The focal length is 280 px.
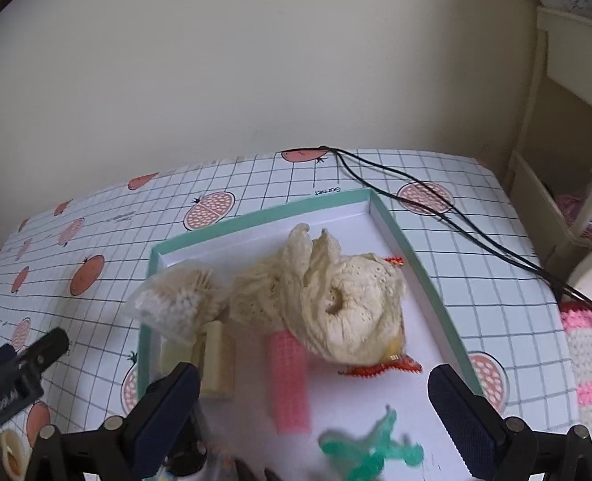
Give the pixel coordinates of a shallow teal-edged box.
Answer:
[410, 255]

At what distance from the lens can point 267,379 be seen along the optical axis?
0.182m

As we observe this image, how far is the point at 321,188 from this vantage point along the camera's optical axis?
1.098 feet

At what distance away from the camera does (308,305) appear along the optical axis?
14.9 centimetres

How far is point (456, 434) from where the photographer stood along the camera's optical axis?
63 millimetres

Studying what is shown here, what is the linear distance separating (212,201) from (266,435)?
11.29 inches

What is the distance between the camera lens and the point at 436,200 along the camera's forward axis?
29.2 centimetres

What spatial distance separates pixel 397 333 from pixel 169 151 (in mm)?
493

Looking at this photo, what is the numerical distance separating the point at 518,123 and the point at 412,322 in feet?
1.443

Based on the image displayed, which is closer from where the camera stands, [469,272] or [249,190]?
[469,272]

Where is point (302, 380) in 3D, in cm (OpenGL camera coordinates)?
(0.4, -9.2, -16.4)

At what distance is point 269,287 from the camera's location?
0.176m

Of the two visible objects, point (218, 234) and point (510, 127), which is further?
point (510, 127)

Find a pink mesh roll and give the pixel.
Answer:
(289, 381)

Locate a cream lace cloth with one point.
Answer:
(334, 300)

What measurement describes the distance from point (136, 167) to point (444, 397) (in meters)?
0.603

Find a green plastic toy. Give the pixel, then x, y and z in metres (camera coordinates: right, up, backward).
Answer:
[369,452], at (0.047, -0.133, -0.131)

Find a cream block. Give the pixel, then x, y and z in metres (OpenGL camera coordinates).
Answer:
[217,363], at (-0.054, -0.081, -0.167)

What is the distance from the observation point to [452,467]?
4.43 inches

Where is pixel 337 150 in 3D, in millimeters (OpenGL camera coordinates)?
(59, 131, -380)

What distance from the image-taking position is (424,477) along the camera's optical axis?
0.113 metres

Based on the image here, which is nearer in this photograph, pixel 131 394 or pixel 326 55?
pixel 131 394
